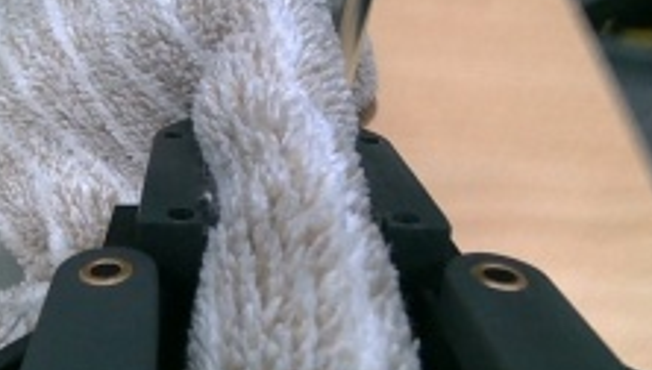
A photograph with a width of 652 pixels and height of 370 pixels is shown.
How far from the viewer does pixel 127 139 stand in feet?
0.409

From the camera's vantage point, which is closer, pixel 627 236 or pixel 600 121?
pixel 627 236

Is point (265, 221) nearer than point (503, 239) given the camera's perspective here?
Yes

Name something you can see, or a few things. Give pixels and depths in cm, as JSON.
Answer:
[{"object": "beige striped towel", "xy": [180, 51], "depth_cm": 11.6}]

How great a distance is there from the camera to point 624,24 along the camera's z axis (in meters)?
1.344

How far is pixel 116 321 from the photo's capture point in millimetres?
64

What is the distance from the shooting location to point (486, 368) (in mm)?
65

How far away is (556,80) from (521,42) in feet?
0.082

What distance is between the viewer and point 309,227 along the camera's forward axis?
0.258ft

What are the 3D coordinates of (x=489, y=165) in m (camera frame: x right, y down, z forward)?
(0.055, -0.007, 0.236)

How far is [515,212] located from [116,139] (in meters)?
0.145

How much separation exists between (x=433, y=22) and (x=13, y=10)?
195mm

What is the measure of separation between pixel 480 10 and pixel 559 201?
108 millimetres

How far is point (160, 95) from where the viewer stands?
0.396ft

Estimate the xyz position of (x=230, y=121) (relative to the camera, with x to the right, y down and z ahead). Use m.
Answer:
(-0.014, -0.009, 0.092)

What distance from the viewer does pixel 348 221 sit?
0.081 meters

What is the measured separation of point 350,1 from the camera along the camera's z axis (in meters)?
0.113

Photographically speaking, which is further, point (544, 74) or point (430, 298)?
point (544, 74)
